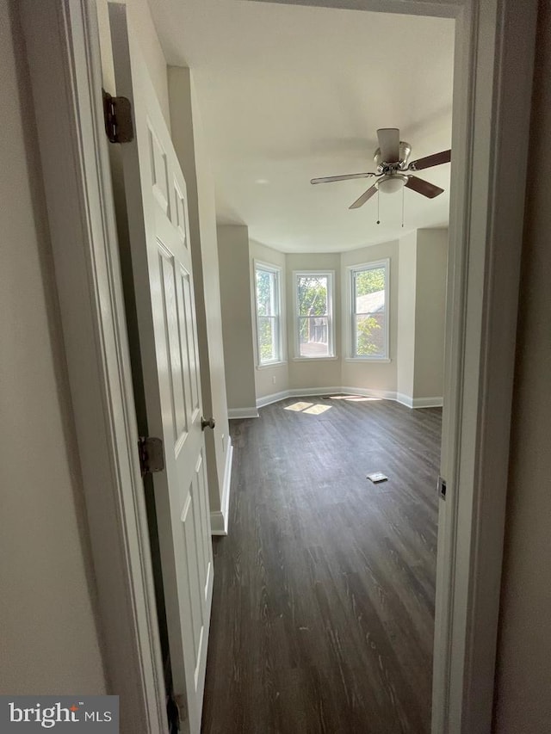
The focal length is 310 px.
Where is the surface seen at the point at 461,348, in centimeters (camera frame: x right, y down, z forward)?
(47, -5, 80)

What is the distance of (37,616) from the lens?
0.50 meters

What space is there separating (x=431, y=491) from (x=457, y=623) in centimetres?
191

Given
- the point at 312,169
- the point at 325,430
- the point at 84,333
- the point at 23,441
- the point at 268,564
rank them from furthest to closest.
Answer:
the point at 325,430 → the point at 312,169 → the point at 268,564 → the point at 84,333 → the point at 23,441

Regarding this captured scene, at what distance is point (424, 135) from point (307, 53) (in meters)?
1.23

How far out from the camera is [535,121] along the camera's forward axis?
69 cm

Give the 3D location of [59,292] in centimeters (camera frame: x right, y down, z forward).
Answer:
(-41, -14, 60)

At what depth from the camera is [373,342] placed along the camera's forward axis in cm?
571

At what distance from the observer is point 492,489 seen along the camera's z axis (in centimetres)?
78

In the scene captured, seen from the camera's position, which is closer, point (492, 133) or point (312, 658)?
point (492, 133)

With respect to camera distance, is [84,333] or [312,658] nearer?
[84,333]

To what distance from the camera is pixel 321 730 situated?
43.5 inches

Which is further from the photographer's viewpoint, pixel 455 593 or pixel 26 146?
pixel 455 593

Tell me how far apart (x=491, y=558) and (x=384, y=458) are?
2600mm

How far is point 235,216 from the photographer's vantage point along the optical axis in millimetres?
3910

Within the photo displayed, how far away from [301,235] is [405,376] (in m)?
2.78

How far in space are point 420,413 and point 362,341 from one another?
172cm

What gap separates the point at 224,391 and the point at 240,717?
213 centimetres

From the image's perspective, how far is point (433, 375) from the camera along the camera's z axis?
4906 mm

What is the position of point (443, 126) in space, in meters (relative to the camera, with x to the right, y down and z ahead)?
(1.19, -1.70, 2.22)

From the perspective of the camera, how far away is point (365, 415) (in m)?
4.77

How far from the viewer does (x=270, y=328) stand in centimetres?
558

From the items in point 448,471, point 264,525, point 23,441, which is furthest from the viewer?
point 264,525
